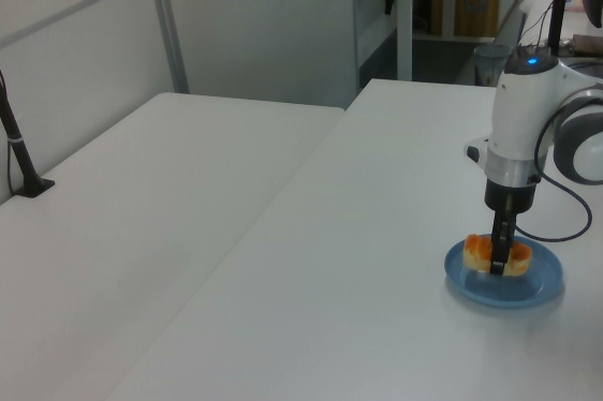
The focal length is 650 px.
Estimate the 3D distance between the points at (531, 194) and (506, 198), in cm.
4.0
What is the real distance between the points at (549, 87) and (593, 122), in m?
0.091
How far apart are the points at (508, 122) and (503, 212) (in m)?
0.154
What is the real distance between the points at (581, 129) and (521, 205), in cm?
19.4
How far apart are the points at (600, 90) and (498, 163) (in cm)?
16.5
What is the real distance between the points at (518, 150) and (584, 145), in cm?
12.1
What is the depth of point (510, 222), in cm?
101.5
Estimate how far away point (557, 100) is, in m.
0.898
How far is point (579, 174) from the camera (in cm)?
84.6
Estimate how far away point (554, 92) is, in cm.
88.5
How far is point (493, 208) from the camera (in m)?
1.016
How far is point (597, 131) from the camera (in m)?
0.814
